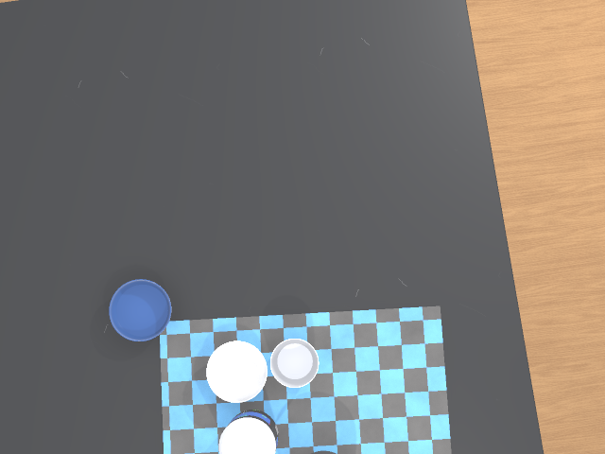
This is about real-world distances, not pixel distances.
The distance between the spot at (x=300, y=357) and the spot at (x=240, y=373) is 8.8 cm.
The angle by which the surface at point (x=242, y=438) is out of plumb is 90 deg.
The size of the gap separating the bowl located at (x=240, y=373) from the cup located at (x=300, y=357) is 0.8 cm.
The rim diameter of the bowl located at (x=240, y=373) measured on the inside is 8.3 cm.
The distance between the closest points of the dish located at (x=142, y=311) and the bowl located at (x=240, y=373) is 7.7 cm.
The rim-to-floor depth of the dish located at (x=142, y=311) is 1.5 cm.
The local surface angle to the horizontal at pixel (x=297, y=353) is 0 deg.
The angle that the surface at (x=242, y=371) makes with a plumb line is 90 deg.
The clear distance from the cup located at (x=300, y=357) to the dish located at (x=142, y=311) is 15.7 cm.
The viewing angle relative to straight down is 7 deg.
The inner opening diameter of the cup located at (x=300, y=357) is 6.5 cm.
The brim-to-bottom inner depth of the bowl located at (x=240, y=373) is 2.3 cm.
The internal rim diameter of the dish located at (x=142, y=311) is 8.6 cm.
